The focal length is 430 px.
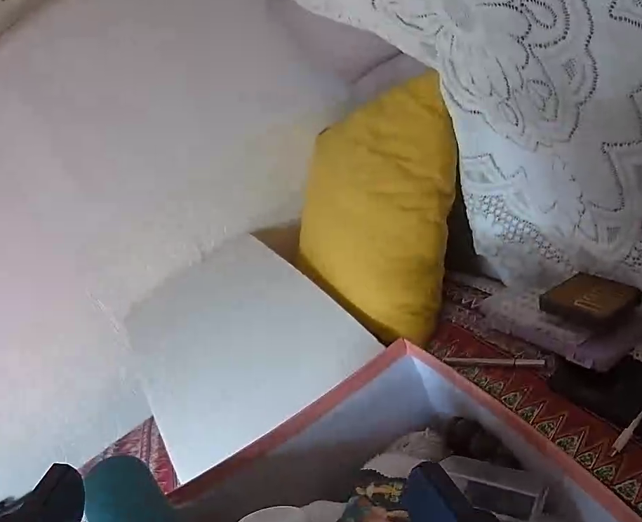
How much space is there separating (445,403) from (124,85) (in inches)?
30.75

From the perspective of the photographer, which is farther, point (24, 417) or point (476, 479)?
point (24, 417)

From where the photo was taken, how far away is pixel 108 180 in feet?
2.462

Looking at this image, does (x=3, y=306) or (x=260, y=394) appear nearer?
(x=260, y=394)

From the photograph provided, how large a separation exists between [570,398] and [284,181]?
67.4cm

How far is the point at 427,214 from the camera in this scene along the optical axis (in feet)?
1.841

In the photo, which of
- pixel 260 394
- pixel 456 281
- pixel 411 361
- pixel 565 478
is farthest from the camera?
pixel 456 281

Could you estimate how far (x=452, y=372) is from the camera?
290mm

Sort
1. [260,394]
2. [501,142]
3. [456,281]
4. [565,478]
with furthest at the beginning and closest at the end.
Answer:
[456,281] → [260,394] → [501,142] → [565,478]

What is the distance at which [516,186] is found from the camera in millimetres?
476

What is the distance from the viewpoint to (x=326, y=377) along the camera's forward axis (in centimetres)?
51.7

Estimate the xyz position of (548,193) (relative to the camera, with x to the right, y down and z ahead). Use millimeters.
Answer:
(251, -85, 425)

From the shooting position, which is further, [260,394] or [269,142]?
[269,142]

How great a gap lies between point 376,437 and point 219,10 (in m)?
0.843

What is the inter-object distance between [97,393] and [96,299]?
0.208 meters

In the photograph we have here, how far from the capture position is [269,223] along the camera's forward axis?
873 mm

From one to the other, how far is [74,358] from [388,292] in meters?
0.640

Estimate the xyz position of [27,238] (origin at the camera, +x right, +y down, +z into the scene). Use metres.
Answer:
(-0.564, -0.071, 0.702)

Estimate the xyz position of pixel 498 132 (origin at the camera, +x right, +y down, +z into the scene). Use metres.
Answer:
(0.205, -0.154, 0.451)

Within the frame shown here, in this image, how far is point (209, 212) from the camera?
2.721 ft

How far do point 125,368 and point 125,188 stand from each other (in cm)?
37.1

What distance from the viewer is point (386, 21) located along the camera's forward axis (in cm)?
48.3

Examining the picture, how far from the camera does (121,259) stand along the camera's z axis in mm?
777
